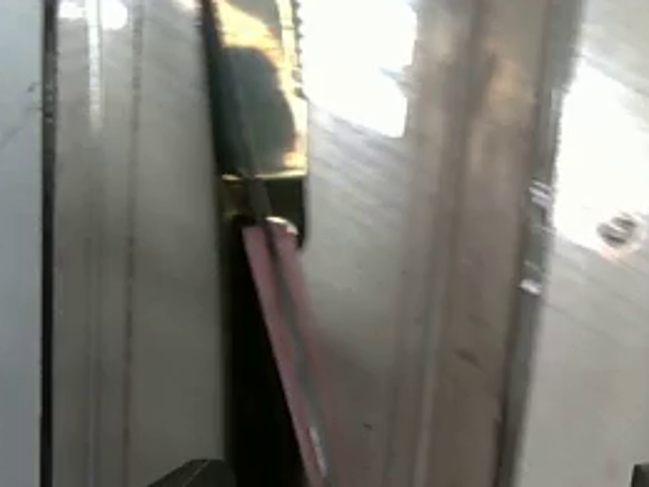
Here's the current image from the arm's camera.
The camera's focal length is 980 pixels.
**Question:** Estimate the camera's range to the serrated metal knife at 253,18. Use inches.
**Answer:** 8.2 in

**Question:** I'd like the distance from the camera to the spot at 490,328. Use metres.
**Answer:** 0.225 m

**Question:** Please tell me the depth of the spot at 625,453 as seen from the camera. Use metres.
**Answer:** 0.234 m

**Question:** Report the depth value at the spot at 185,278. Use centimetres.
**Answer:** 21.7 cm

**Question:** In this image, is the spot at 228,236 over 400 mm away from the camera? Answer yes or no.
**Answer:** No

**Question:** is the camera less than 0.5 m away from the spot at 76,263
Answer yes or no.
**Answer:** Yes

